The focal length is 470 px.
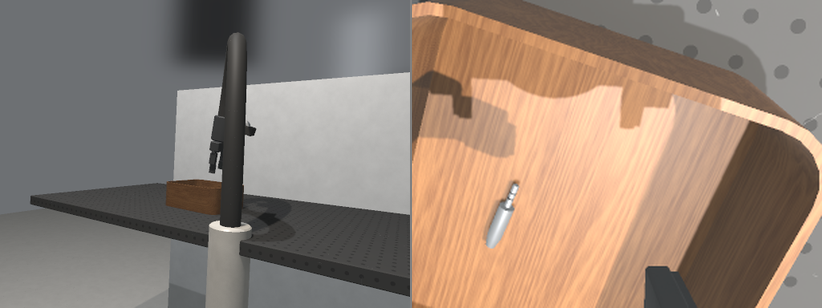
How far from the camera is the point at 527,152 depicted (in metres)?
0.238

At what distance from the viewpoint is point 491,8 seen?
0.535ft

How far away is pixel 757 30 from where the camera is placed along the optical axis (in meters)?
0.220

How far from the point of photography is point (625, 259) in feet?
0.863
